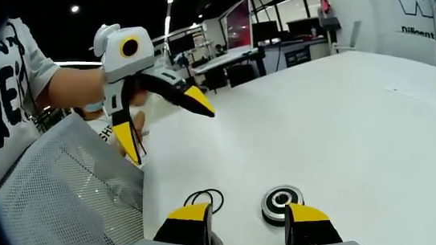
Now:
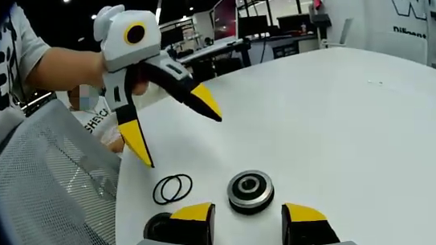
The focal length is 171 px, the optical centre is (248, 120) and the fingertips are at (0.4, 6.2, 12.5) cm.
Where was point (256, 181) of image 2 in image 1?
[288, 196]
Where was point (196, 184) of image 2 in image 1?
[227, 198]
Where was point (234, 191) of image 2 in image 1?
[268, 205]
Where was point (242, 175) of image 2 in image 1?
[275, 190]
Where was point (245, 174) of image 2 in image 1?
[278, 189]
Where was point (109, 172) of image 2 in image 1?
[126, 181]
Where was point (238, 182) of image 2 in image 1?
[271, 197]
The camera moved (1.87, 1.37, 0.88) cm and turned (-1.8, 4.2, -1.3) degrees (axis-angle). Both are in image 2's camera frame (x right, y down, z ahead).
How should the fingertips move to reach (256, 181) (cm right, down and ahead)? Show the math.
Match in image 1: (288, 196)
Lens distortion: too large to triangulate
Estimated depth ≈ 14.7 cm
Right of the camera ≈ 0.8 cm
Down from the camera ≈ 5.6 cm
Offset = (right, down, depth) − fingertips = (0.8, 5.6, 14.7) − (0.4, 6.2, 12.5) = (0.4, -0.6, 2.2) cm
If I closed now, would that point be between the fingertips? no
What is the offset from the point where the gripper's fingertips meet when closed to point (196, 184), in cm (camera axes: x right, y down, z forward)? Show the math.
Match in image 1: (227, 198)
Lens distortion: too large to triangulate
Estimated depth ≈ 18.3 cm
Right of the camera ≈ -6.0 cm
Down from the camera ≈ 7.5 cm
Offset = (right, down, depth) − fingertips = (-6.0, 7.5, 18.3) − (0.4, 6.2, 12.5) = (-6.4, 1.3, 5.8) cm
If I closed now, would that point be between the fingertips? no
